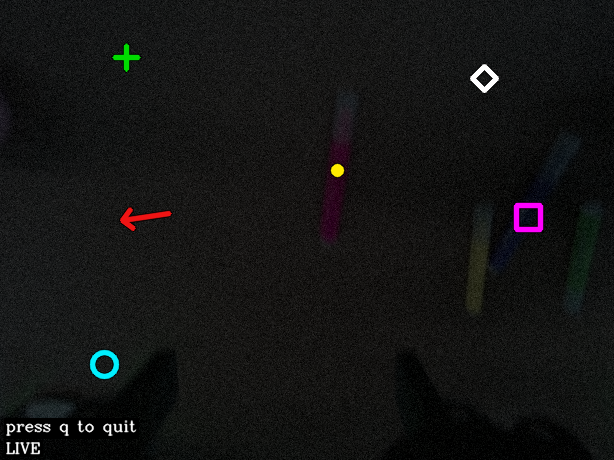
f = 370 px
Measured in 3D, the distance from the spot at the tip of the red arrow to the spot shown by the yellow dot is 21 centimetres.
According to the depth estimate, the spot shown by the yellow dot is 29 centimetres from the camera.
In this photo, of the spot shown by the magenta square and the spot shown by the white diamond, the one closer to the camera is the spot shown by the white diamond.
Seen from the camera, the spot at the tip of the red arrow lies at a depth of 34 centimetres.
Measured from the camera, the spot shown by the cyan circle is 50 centimetres away.
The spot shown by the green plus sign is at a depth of 25 centimetres.
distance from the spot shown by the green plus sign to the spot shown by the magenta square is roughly 33 centimetres
